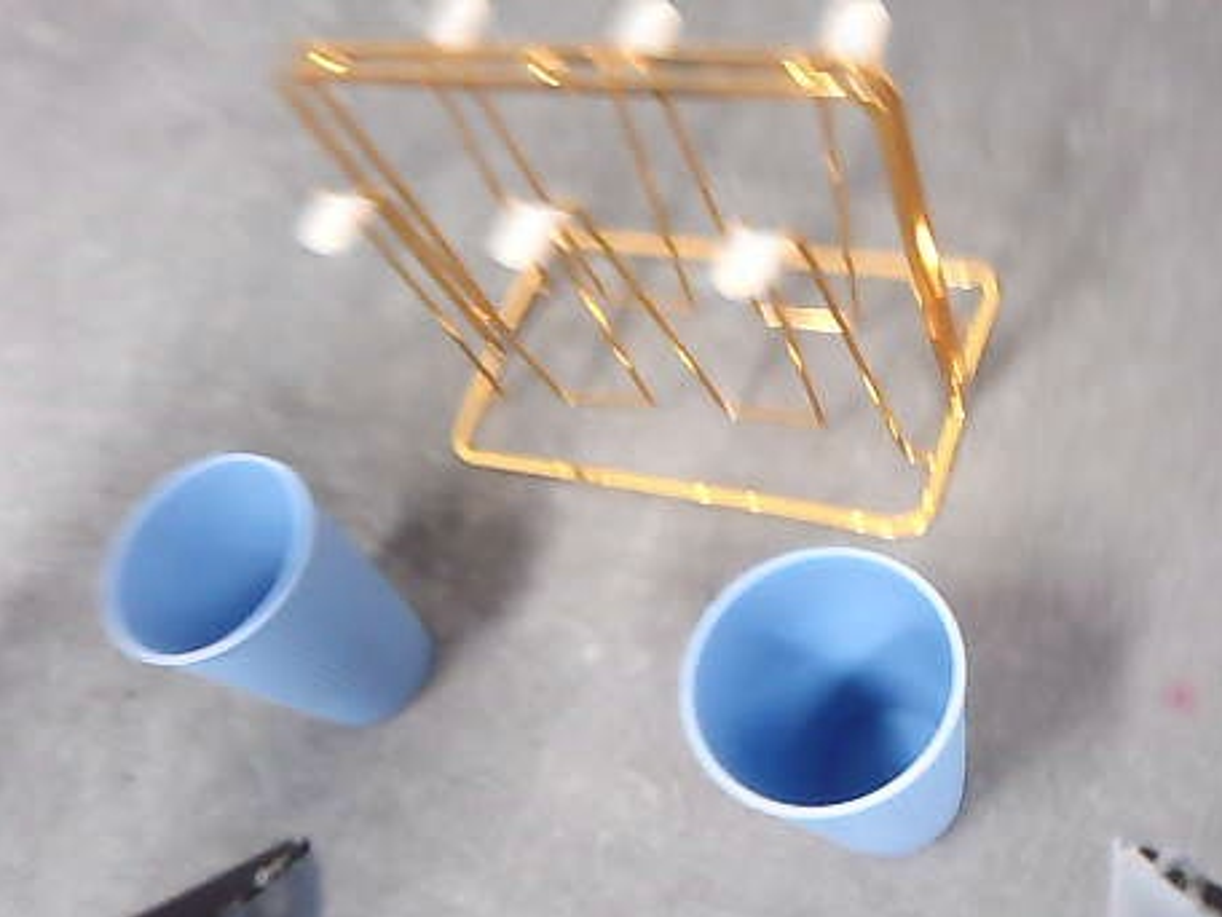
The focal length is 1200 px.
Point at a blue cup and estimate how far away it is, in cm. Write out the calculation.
Pixel: (234, 583)
Edge pixels: (245, 690), (308, 491)
Size in pixels = √((308 − 245)² + (690 − 491)²) = 209 px
Actual size ≈ 7.7 cm
Depth = focal length × actual size / size in pixels = 1200 × 7.7 / 209 = 44.2 cm
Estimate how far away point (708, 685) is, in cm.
36.7
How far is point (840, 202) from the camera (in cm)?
54.9
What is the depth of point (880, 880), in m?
0.426
